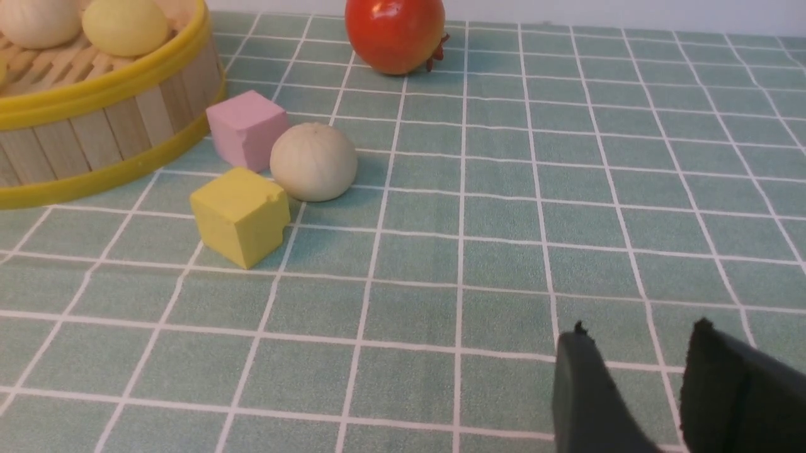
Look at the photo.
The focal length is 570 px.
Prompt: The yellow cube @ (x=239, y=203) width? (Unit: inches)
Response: Just about 2.1 inches.

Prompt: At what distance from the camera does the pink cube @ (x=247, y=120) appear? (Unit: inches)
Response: It's 13.9 inches away.

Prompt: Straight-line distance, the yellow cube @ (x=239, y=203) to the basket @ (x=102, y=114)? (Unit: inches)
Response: 4.3 inches

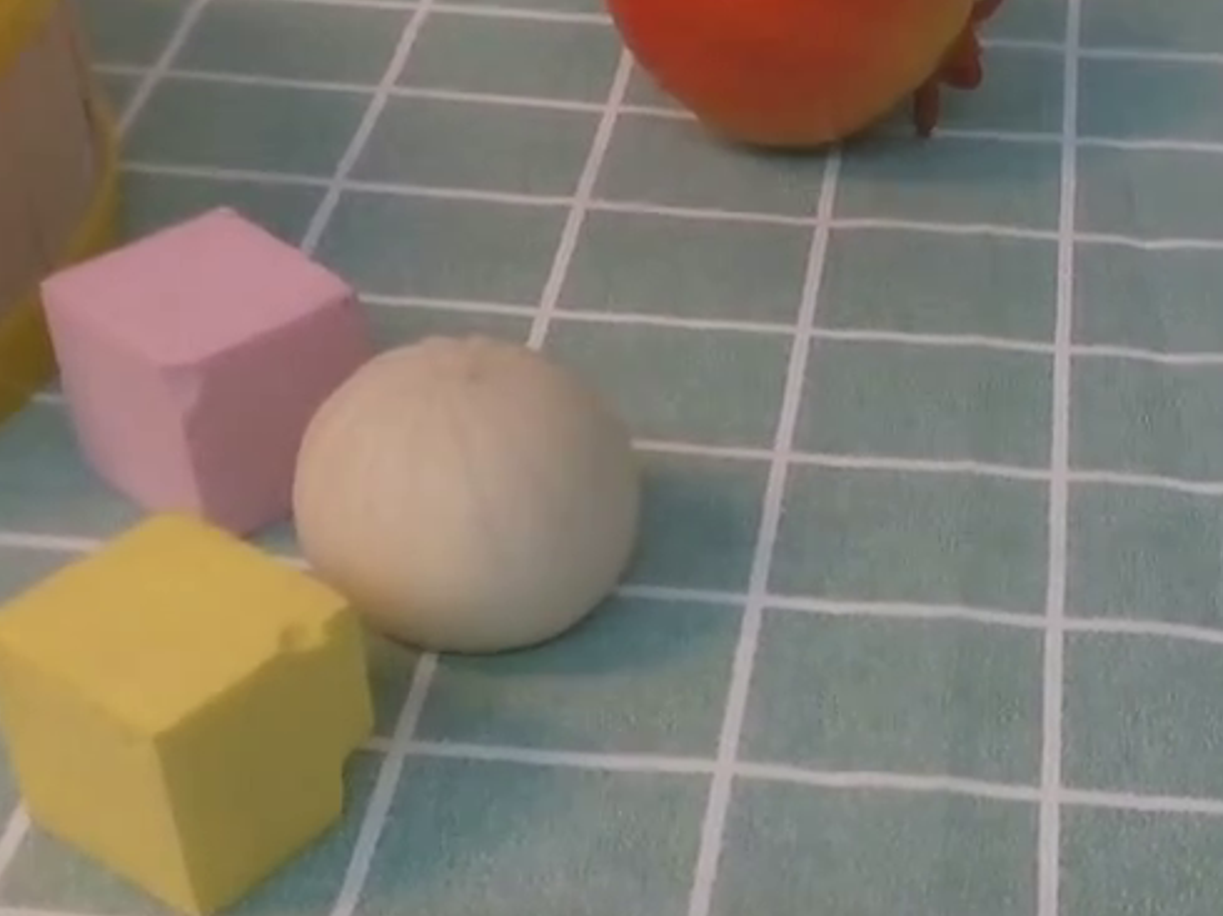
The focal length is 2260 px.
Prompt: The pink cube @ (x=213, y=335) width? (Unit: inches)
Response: Just about 2.1 inches.

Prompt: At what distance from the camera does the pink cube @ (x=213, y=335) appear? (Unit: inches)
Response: It's 13.9 inches away.

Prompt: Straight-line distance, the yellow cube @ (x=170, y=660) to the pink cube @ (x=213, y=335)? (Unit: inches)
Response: 3.1 inches

